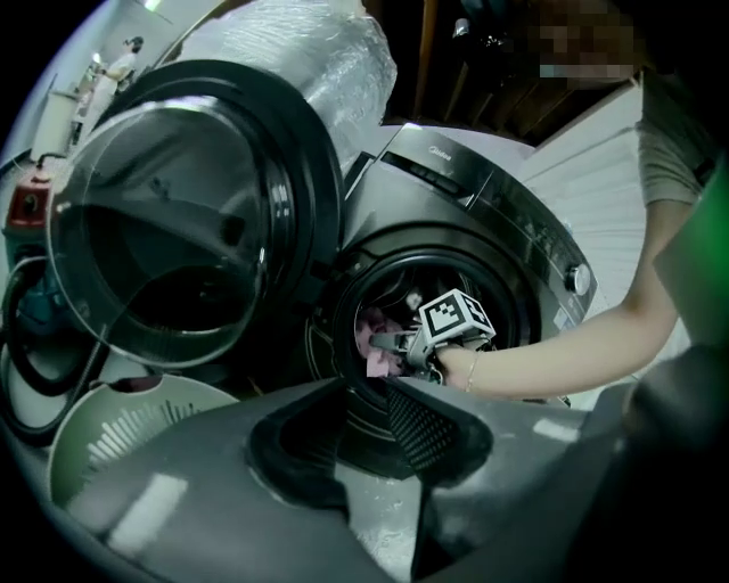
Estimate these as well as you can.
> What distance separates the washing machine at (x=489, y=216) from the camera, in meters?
0.243 meters
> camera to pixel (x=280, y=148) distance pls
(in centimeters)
15.0 centimeters
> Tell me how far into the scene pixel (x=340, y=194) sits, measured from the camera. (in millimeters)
223 millimeters
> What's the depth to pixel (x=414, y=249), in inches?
11.7 inches
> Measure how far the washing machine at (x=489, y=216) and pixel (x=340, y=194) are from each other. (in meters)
0.248 meters
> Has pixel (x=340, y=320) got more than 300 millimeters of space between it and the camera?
yes
